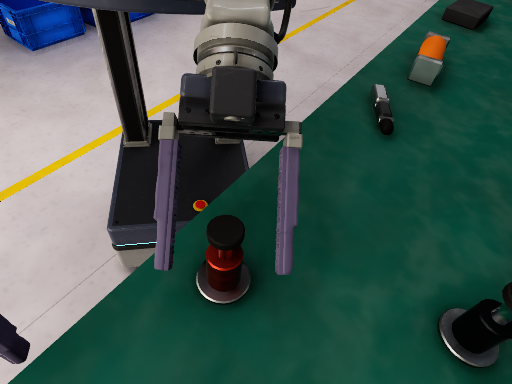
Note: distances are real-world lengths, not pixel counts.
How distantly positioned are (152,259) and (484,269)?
1.061ft

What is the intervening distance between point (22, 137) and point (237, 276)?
1.778 meters

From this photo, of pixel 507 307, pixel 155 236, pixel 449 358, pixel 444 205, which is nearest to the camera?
pixel 507 307

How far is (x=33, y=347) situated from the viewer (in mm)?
1004

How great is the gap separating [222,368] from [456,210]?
30.8 centimetres

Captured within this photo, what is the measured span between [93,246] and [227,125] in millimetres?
1193

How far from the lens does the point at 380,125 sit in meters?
0.463

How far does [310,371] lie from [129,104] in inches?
43.04

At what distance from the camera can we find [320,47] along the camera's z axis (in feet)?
8.514

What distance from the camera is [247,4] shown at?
9.93 inches

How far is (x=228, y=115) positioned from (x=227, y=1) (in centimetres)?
9.6

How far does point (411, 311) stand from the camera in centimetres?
29.1

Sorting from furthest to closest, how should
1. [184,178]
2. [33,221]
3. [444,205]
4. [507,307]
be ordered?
[33,221]
[184,178]
[444,205]
[507,307]

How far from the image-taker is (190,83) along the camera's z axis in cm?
24.9

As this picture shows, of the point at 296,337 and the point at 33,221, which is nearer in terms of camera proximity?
the point at 296,337

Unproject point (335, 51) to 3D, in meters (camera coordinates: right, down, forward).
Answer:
(0.621, -1.097, 2.572)

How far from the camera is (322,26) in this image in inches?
113.39

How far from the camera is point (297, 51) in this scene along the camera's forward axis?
2.510 meters

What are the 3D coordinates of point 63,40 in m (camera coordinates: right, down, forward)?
(-1.327, -1.044, 2.271)

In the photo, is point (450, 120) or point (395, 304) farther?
point (450, 120)

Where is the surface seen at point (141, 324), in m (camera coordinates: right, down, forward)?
(-0.091, 0.105, 0.262)

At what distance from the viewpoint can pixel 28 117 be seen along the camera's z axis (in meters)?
1.709

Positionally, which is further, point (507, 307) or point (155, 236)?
point (155, 236)
